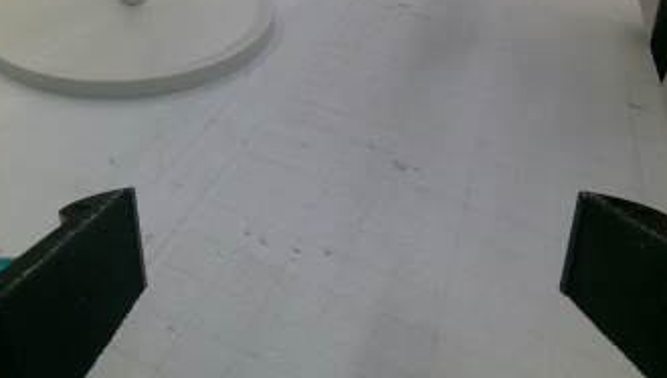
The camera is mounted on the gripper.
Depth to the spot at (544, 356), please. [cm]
18.9 cm
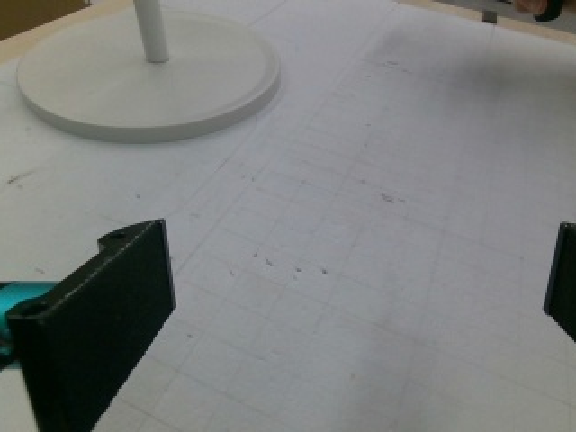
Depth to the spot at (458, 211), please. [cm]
25.0 cm
